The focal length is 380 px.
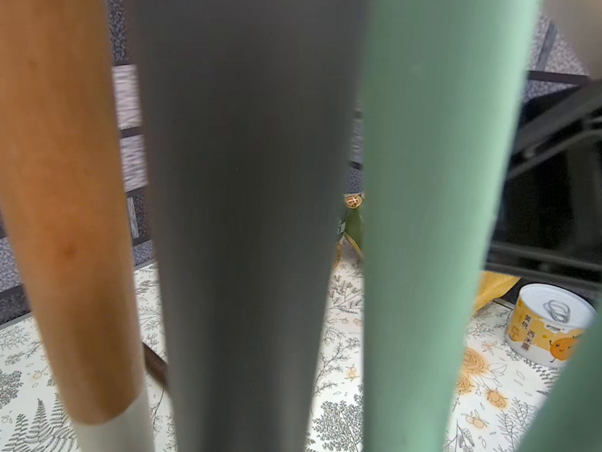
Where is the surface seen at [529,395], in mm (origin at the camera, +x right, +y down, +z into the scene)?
(249, 178, 480)

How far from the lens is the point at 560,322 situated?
0.499 metres

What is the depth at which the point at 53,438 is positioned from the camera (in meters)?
0.348

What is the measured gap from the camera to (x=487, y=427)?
1.428 ft

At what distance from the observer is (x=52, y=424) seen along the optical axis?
0.360m

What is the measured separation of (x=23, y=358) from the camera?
0.425 meters

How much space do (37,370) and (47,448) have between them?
0.357 feet

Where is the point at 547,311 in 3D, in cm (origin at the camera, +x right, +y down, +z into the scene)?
(28.3, 9.6, 51.2)

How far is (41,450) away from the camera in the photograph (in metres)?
0.336

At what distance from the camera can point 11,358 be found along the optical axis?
1.385 feet

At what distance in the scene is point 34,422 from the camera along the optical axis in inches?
14.11

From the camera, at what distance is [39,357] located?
42.7cm

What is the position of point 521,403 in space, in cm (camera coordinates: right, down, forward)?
(23.5, 18.3, 46.7)
